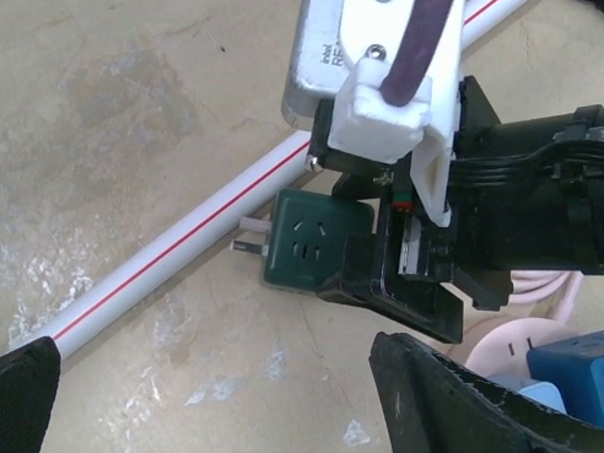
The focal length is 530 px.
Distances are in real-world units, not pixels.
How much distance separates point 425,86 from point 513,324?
0.25m

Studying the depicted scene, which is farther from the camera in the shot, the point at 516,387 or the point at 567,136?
the point at 516,387

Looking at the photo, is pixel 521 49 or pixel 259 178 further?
pixel 521 49

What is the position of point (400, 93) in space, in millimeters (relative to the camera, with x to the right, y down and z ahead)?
(22, -30, 126)

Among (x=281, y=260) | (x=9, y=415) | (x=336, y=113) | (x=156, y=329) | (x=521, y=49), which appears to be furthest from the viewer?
(x=521, y=49)

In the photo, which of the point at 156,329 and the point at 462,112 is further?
the point at 156,329

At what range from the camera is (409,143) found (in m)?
0.13

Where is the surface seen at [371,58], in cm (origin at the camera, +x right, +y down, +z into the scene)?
(1.7, -4.1, 13.5)

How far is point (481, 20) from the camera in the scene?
377mm

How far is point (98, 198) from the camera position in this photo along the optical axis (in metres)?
0.34

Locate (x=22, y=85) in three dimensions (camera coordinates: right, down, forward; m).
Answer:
(-0.191, -0.096, 0.348)

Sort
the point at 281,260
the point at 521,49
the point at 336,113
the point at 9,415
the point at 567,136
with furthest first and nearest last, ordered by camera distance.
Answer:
the point at 521,49 → the point at 281,260 → the point at 567,136 → the point at 336,113 → the point at 9,415

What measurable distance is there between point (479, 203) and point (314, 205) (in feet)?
0.40

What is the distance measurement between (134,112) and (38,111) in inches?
2.54

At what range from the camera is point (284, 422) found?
0.34 m

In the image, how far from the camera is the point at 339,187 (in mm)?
302

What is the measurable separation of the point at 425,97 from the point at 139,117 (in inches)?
10.62

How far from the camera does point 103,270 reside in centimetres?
33.5

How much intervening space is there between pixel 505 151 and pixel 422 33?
0.09 metres

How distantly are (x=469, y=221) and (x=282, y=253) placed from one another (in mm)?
125

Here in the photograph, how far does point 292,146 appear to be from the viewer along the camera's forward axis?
34.1 cm

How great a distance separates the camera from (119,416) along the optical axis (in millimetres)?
321

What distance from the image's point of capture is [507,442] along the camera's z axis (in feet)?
0.26
